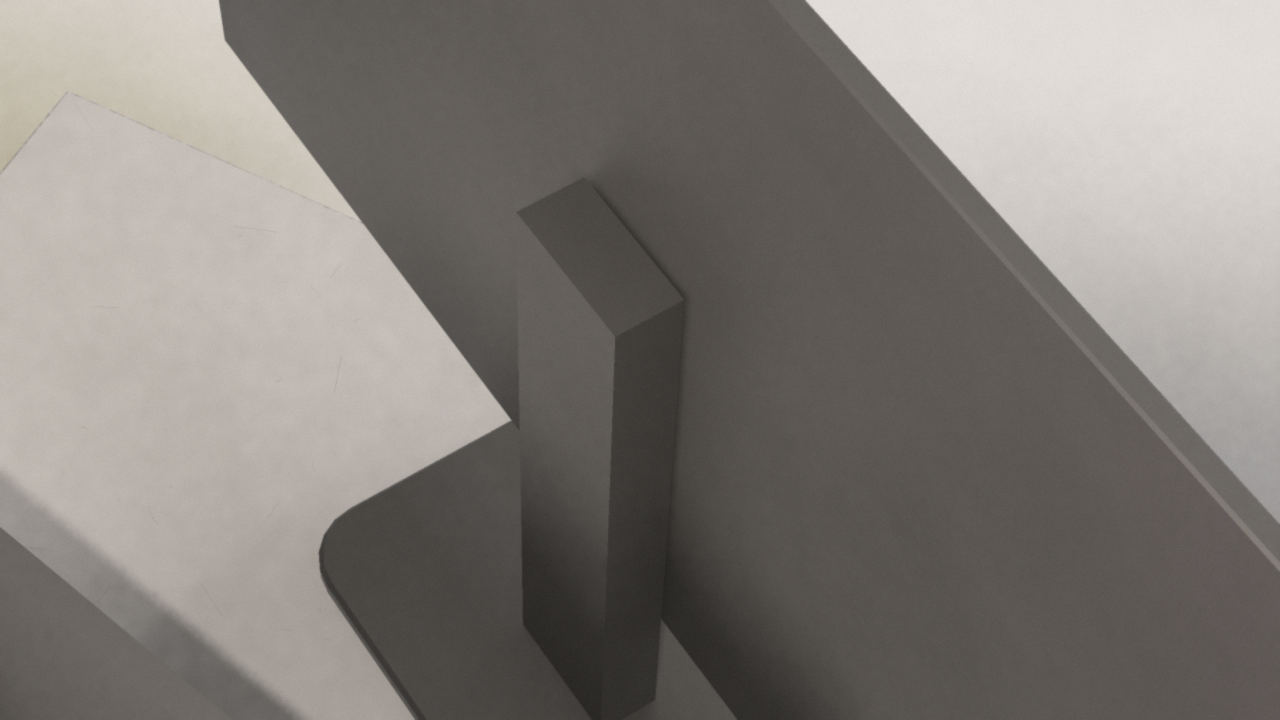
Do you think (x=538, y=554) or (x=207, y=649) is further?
(x=207, y=649)

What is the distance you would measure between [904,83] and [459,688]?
1050 millimetres

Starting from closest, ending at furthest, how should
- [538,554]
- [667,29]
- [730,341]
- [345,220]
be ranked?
[667,29] < [730,341] < [538,554] < [345,220]

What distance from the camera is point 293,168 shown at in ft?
6.47

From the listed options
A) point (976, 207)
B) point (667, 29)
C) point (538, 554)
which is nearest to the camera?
point (976, 207)

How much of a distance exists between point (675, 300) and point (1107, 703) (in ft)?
0.64

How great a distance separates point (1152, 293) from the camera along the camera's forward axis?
193.2cm

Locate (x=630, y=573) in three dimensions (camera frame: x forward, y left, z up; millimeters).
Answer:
(965, 3, -74)

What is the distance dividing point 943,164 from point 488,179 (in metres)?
0.31

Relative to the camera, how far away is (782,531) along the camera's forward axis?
0.86m

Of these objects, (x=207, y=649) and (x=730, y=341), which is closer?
(x=730, y=341)

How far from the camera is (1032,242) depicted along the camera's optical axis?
1953 mm

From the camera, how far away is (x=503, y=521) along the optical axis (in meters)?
1.11

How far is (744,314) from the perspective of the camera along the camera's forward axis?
80.8 cm

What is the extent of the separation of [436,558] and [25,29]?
1056 mm

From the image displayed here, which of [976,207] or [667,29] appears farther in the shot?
[667,29]

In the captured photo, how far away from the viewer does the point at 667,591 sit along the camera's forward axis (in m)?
0.99

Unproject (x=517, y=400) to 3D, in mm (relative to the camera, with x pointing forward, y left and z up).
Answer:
(1042, 46, -15)

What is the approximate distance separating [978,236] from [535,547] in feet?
1.27

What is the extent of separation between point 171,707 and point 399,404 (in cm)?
33.4

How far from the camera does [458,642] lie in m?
1.08

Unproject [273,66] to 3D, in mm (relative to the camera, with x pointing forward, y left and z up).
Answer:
(1114, 147, 117)

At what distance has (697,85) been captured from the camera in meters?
0.76
